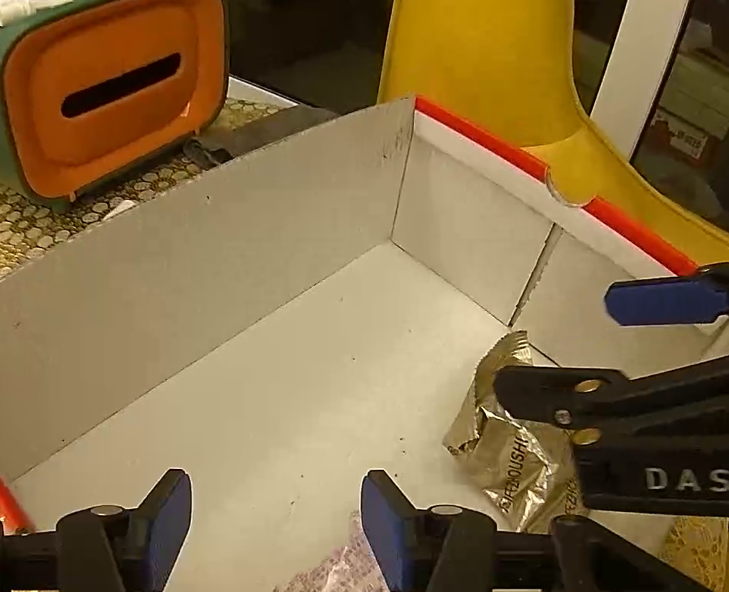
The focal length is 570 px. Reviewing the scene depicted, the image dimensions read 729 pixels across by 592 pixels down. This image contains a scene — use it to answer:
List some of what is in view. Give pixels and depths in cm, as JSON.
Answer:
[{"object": "crinkled silver snack packet", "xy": [514, 441], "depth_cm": 23.3}]

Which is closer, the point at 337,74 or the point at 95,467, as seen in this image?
the point at 95,467

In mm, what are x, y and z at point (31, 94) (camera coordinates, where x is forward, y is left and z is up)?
(281, 188, 123)

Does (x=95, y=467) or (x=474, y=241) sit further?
(x=474, y=241)

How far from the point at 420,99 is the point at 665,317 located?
6.91 inches

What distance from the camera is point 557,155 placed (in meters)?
0.476

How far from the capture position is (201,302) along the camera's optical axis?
263 millimetres

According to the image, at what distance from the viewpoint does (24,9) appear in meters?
0.270

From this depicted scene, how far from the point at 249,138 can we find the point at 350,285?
16.0 centimetres

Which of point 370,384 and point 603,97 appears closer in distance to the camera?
point 370,384

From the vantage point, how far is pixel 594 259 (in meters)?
0.273

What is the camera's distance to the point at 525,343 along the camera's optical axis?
0.968ft

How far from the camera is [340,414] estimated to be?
27.9 centimetres

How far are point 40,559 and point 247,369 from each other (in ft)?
0.699

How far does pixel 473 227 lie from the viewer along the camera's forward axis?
1.056 ft

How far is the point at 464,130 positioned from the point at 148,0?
213mm

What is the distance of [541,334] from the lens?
32.1 centimetres

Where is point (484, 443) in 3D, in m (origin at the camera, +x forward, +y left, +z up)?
(0.238, -0.053, -0.062)
